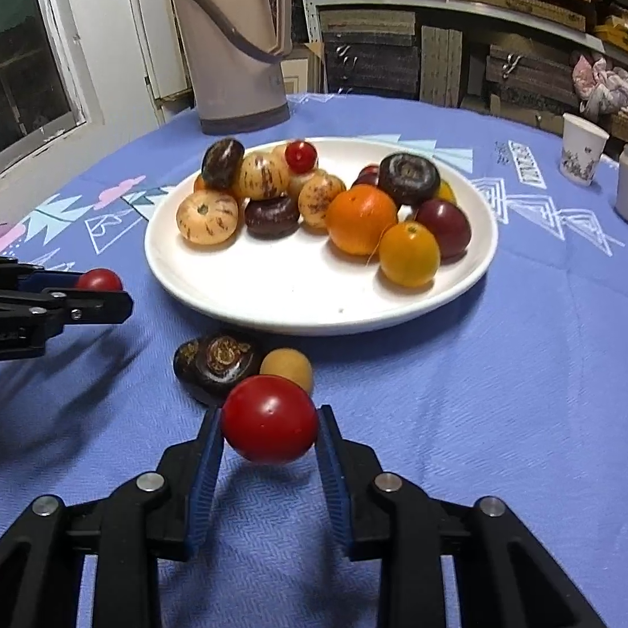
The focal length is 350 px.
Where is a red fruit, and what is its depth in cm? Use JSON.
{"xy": [267, 413], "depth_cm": 10.7}
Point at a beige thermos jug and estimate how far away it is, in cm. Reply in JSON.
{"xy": [236, 48], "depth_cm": 38.8}
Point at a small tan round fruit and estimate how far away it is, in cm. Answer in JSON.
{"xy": [207, 215], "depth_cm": 24.0}
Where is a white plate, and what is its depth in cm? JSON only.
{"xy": [293, 285], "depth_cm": 21.9}
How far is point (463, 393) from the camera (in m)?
0.157
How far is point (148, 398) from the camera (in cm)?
18.5
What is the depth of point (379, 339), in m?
0.189
